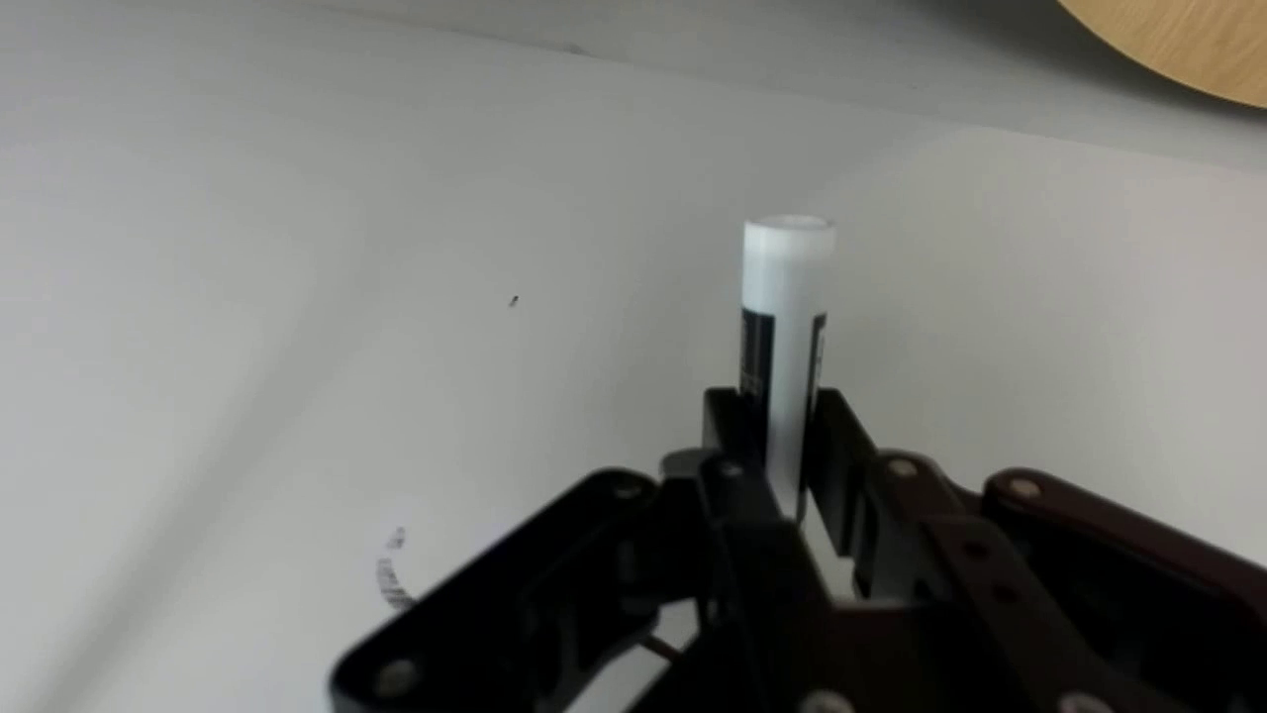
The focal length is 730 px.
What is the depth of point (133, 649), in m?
0.19
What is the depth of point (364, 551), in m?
0.21
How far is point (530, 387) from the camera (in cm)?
26.2
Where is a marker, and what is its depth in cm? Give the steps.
Position in the image: (786, 267)
Edge pixels: (739, 357), (820, 367)
Size in the image = √((820 − 739)² + (367 − 357)²) = 82 px
True size ≈ 1.7 cm
Distance = focal length × true size ÷ size in the image = 730 × 1.7 ÷ 82 = 15.1 cm
